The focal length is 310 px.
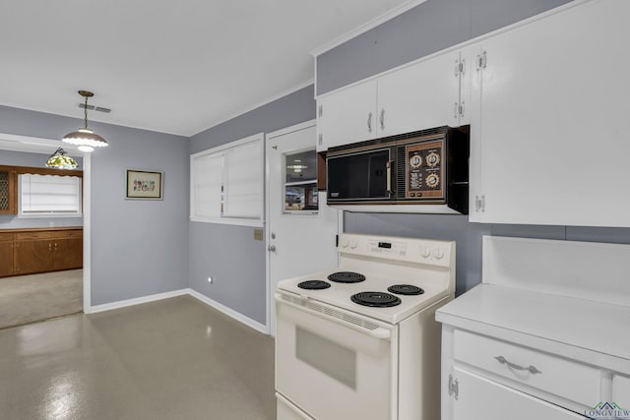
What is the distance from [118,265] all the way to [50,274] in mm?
3138

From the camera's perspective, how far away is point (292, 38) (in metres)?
2.11

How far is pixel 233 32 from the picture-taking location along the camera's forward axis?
2.04 meters

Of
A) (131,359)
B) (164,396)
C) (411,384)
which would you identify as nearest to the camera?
(411,384)

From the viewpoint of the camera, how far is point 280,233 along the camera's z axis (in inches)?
123

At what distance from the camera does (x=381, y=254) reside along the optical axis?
6.37 ft

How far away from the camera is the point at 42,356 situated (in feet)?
9.16

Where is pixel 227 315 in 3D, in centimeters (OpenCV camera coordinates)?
(-108, 130, 387)

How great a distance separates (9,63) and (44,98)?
2.80 ft

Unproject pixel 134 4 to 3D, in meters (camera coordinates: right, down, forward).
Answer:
(-1.01, -1.15, 1.75)

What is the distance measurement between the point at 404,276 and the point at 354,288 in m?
0.33

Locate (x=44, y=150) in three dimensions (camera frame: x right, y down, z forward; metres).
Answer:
(-5.19, -1.13, 6.01)

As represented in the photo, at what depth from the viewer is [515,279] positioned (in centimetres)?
155

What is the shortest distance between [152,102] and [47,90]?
89cm

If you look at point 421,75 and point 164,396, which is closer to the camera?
point 421,75

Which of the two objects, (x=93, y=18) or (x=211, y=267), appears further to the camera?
(x=211, y=267)

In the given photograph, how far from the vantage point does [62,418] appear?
1.99 m

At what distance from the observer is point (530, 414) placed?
3.56 feet

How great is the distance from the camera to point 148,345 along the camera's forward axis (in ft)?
9.92

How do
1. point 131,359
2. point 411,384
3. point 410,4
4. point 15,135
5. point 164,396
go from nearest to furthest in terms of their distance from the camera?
point 411,384 → point 410,4 → point 164,396 → point 131,359 → point 15,135

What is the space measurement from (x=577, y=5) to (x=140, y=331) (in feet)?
13.6

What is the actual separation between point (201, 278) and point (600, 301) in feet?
13.9

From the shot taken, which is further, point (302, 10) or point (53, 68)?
point (53, 68)
